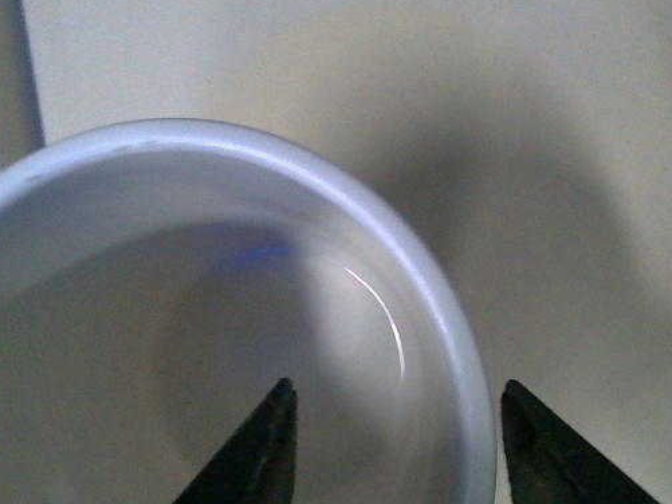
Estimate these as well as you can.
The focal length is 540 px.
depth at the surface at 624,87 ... 163 millimetres
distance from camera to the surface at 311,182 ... 80 millimetres
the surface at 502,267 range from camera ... 159 millimetres
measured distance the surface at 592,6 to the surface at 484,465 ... 154 millimetres
